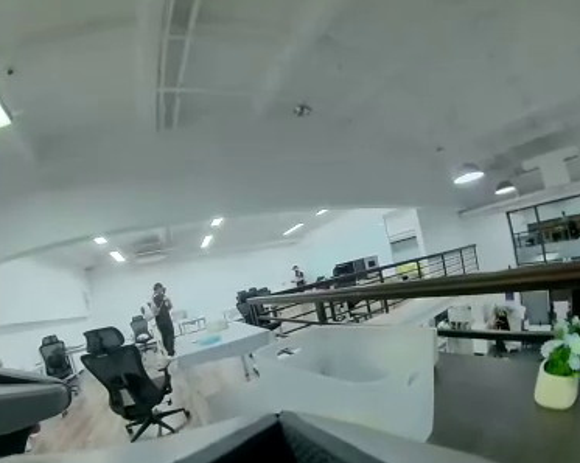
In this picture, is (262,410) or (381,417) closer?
(381,417)

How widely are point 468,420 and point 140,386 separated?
7.364ft

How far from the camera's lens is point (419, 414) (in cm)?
34.8

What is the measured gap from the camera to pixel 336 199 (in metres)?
3.971

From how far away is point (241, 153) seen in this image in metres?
3.267

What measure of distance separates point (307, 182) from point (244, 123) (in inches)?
49.24

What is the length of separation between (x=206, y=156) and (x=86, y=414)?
4099mm

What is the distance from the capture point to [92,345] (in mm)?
1350

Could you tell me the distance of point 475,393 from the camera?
17.01 inches

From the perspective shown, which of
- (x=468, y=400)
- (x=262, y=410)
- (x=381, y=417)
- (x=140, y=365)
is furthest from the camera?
(x=140, y=365)

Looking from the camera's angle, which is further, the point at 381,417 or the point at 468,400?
the point at 468,400

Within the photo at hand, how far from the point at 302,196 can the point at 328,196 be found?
49.1 centimetres

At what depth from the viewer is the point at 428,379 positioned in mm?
377

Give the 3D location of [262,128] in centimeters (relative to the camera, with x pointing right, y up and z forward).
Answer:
(-39.2, 150.8, 341.3)

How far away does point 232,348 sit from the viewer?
1.795 metres

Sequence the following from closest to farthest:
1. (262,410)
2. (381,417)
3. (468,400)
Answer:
(381,417), (468,400), (262,410)

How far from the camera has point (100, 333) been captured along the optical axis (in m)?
1.385

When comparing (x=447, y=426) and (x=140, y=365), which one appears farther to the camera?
(x=140, y=365)

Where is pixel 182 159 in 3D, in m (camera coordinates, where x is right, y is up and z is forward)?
(-1.347, 0.966, 2.907)

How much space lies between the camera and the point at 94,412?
2.113 meters

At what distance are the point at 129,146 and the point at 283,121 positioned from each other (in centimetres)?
214.6

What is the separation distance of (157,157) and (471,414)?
346.2cm

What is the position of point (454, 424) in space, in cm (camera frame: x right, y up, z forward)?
(38.7, -41.2, 35.3)
